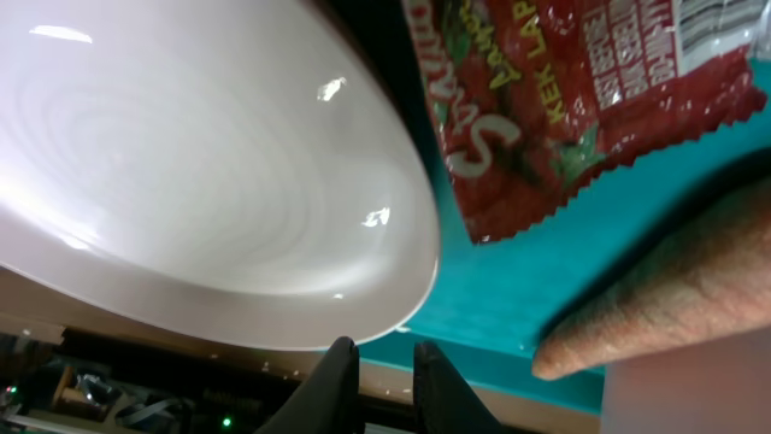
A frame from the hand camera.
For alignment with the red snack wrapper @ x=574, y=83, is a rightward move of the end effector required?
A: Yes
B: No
A
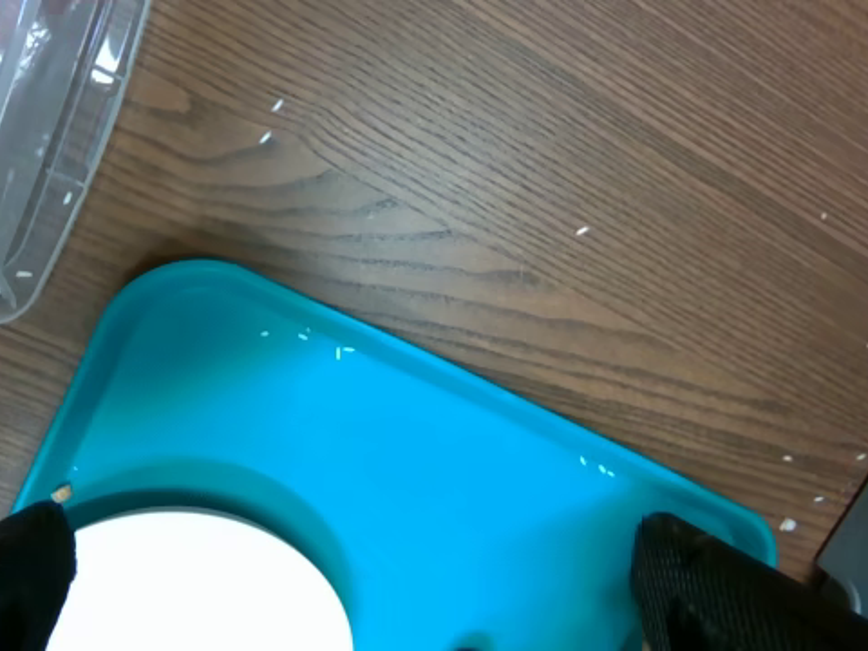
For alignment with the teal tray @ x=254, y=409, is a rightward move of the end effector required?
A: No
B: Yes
A
